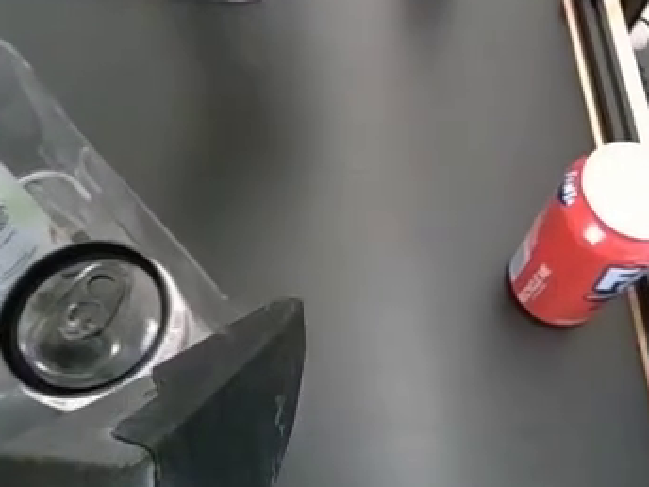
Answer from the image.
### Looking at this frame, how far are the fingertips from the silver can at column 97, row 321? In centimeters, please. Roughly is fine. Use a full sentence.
The straight-line distance between the gripper tips and the silver can at column 97, row 321 is 15 cm.

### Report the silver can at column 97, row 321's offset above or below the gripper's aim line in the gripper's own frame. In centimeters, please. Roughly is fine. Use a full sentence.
The up/down move of the end effector in its own frame that lines it up with the silver can at column 97, row 321 is 5 cm down.

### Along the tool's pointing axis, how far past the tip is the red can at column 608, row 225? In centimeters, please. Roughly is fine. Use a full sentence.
The approach-axis offset between the TCP and the red can at column 608, row 225 is 17 cm.

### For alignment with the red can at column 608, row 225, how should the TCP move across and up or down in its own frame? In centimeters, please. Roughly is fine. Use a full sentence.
The alignment correction needed for the red can at column 608, row 225 in the gripper's frame is 8 cm to the right and 5 cm down.

